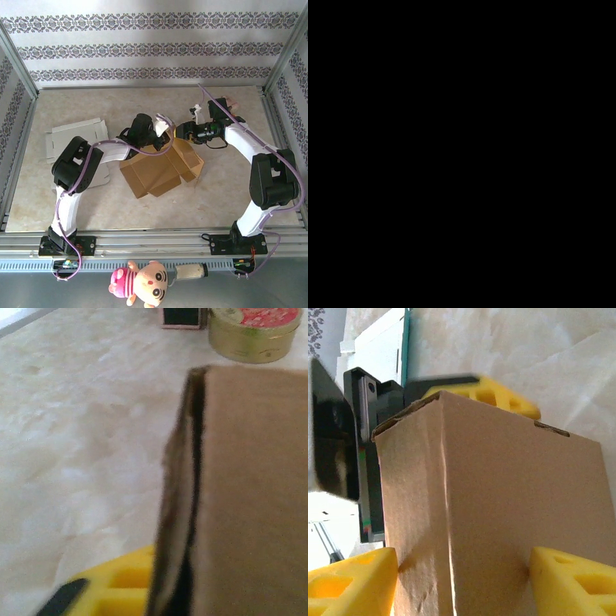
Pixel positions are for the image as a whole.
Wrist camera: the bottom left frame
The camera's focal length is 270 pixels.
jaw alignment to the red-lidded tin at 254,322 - right by 6.5 centimetres and up by 7.2 centimetres
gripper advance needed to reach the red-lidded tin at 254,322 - 22.8 centimetres
